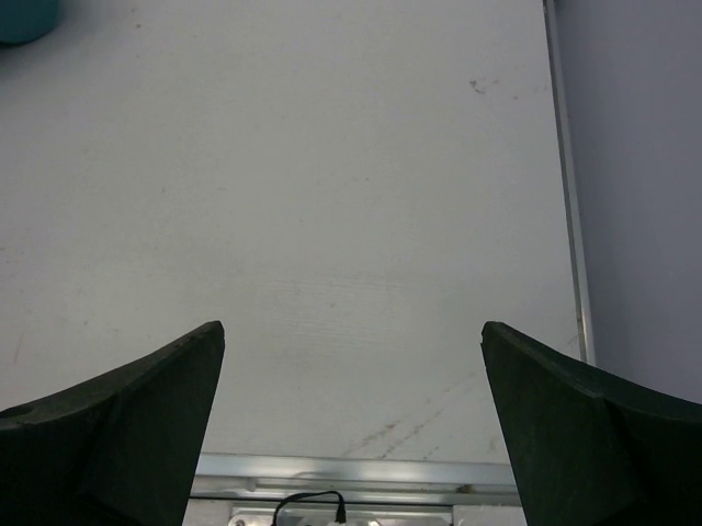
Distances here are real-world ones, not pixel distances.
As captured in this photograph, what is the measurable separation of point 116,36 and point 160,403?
59.5cm

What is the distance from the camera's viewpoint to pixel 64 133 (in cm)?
49.0

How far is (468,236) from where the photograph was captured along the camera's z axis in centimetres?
48.8

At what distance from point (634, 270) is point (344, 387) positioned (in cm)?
32.4

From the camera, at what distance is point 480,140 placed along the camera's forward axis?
0.527 meters

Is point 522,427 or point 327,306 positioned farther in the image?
point 327,306

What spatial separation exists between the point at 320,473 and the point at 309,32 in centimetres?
52.5

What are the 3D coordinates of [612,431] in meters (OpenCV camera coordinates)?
(0.044, 0.029, 0.074)

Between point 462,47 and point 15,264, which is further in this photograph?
point 462,47

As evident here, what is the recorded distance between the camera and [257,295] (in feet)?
1.481

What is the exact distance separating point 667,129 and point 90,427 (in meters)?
0.517

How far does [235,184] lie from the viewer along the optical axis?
1.596 feet

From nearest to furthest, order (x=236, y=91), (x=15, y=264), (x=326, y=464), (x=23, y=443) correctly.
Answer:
(x=23, y=443), (x=326, y=464), (x=15, y=264), (x=236, y=91)

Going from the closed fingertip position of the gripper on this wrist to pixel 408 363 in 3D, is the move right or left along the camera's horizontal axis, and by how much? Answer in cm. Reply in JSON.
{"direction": "right", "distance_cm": 5.5}

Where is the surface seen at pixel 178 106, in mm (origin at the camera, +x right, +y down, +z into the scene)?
(-212, -190, 511)

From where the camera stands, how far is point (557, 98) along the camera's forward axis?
0.560 meters

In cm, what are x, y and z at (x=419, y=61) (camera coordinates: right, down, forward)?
(8.2, -26.5, 55.6)

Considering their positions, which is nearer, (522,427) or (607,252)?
(522,427)

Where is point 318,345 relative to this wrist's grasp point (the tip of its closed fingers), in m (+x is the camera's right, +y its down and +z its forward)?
(-0.036, 0.058, 0.292)

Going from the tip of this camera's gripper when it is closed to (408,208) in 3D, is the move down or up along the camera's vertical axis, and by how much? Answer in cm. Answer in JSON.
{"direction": "up", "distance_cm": 8.9}

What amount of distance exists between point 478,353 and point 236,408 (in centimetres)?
25.1

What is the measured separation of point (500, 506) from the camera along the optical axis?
0.402 metres

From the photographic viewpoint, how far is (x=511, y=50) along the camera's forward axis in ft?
1.878

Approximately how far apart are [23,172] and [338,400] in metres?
0.426

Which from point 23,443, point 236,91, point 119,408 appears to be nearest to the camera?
point 23,443

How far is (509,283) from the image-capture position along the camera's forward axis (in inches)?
18.71

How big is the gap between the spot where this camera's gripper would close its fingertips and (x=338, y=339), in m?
0.300
